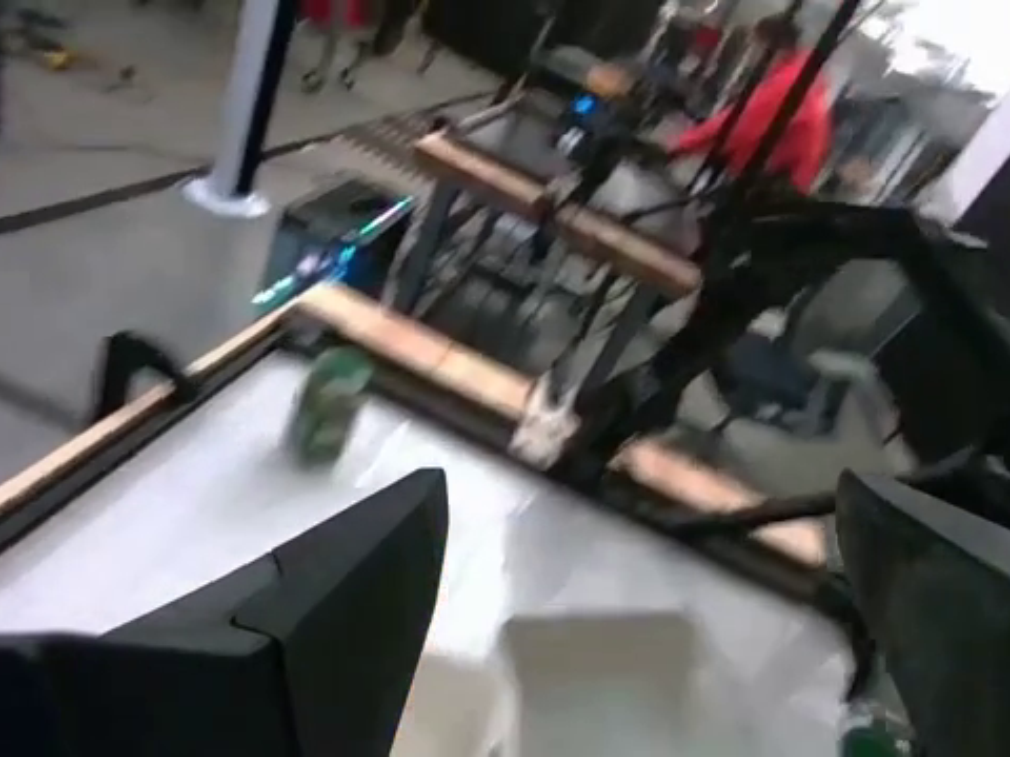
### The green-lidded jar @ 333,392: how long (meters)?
0.114

